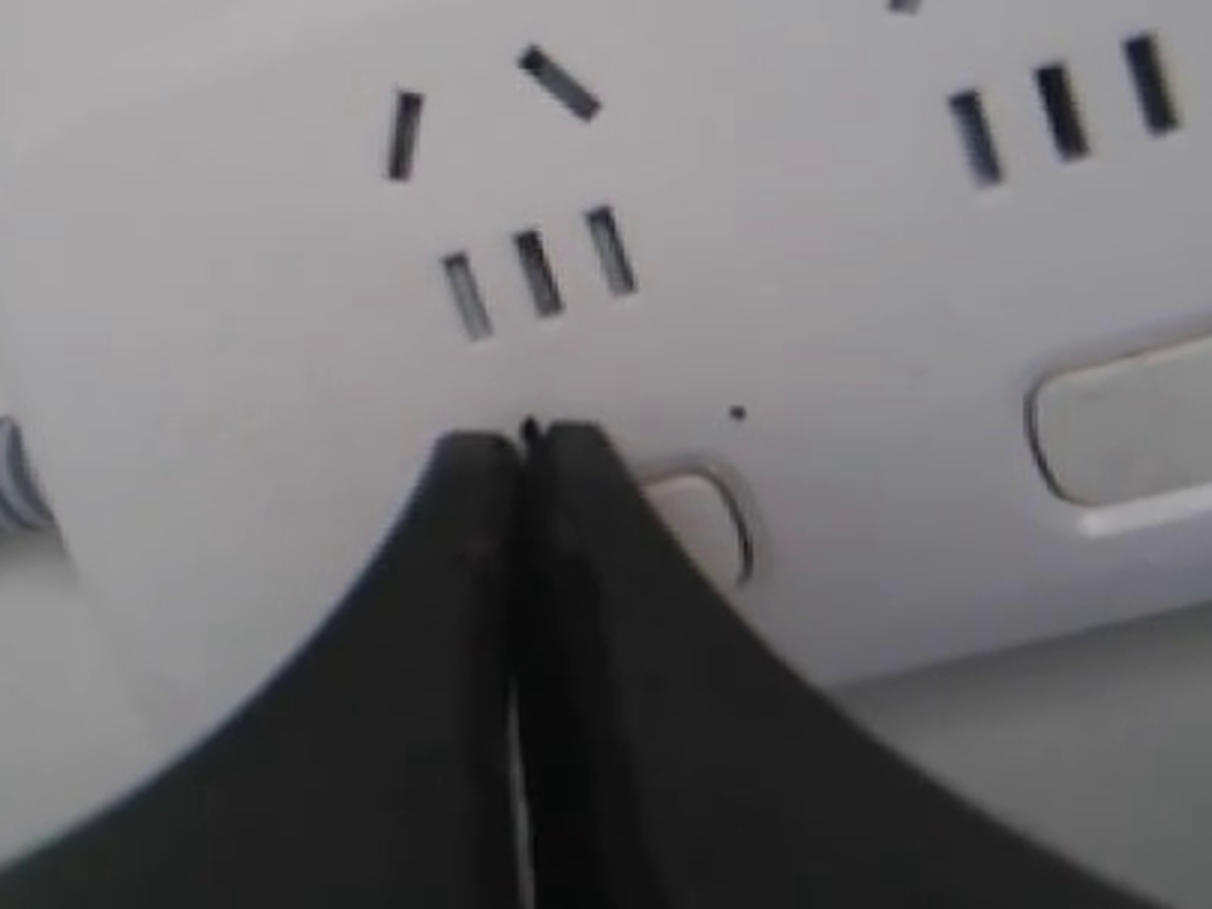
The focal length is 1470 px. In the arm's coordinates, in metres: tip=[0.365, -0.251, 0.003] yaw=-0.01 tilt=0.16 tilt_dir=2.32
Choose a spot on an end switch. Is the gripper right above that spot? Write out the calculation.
End switch: pixel (706, 523)
Going straight down, the gripper lands at: (543, 463)
Offset right in the picture ≈ 0.016 m
Offset up in the picture ≈ 0.006 m (measured in the arm's xy plane; from this camera angle, the point appears below the landing spot)
Picture right, in the arm's axes = (cos(yaw), sin(yaw)) = (cos(-0.01), sin(-0.01)) = (1.000, -0.010)
Picture up, in the arm's axes = (-sin(yaw), cos(yaw)) = (0.010, 1.000)
Move = offset right · picture right + offset up · picture up = 0.016 · (1.000, -0.010) + 0.006 · (0.010, 1.000) = (0.016, 0.006) m
New position = tip + move = (0.365, -0.251) + (0.016, 0.006) = (0.381, -0.245) m
Length of the move = √(0.016² + 0.006²) = 0.017 m
Lined up (within 0.02 m)? 0.017 < 0.02, so yes
